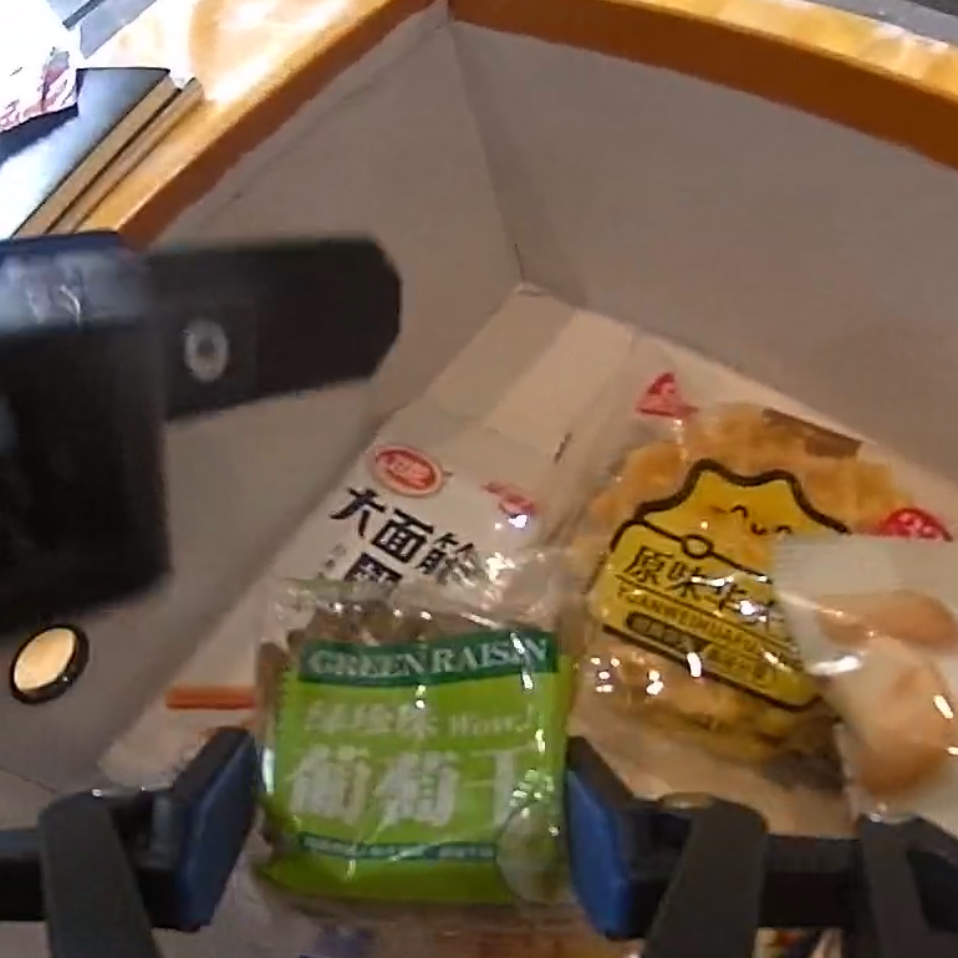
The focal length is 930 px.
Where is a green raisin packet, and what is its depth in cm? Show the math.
Position in the image: (416, 765)
Opposite edges: (265, 739), (564, 753)
Span in pixels = √((564 - 265)² + (753 - 739)²) = 299 px
Physical span ≈ 4.3 cm
Distance = focal length · physical span / span in pixels = 930 · 4.3 / 299 = 13.4 cm
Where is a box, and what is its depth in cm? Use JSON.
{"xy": [665, 193], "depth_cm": 20.5}
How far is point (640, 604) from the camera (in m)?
0.191
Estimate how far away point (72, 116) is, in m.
0.382
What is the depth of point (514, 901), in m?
0.117
